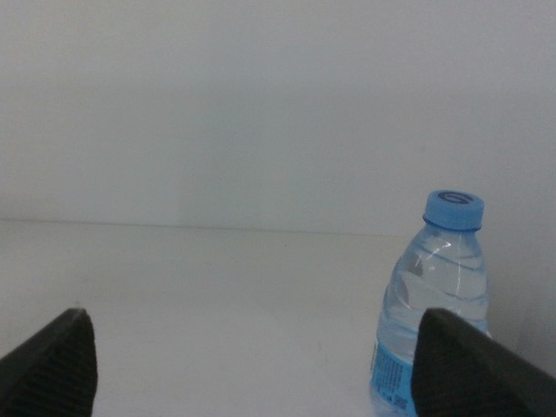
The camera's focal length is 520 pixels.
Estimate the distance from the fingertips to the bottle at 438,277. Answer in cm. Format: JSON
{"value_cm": 21.1}

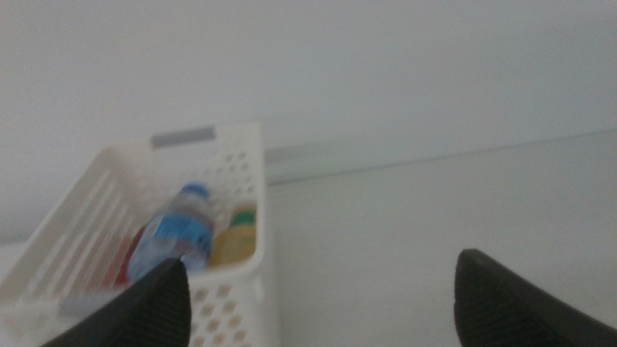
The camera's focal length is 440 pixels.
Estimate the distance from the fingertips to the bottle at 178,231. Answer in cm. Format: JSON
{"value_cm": 30.7}

